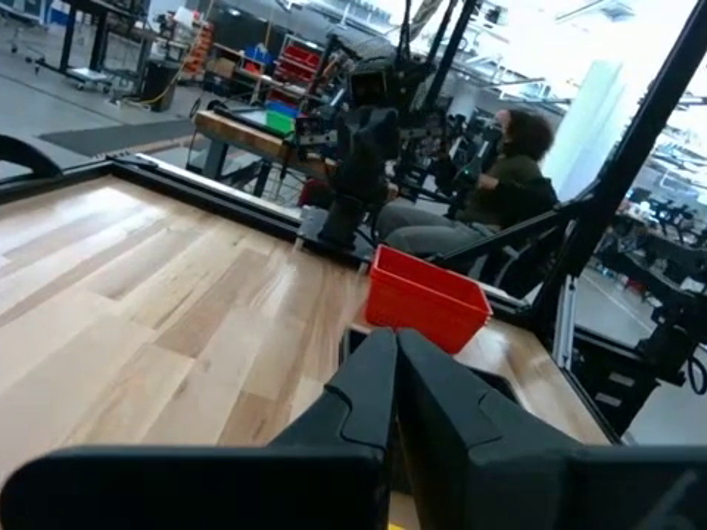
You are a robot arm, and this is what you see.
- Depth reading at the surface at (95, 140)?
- approx. 3667 millimeters
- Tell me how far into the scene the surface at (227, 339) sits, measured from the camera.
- approx. 443 millimeters
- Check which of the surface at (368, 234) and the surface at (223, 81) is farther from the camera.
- the surface at (223, 81)
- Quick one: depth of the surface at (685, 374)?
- approx. 857 millimeters
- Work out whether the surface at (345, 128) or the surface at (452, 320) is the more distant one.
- the surface at (345, 128)
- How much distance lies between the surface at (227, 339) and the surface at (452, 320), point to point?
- approx. 267 millimeters
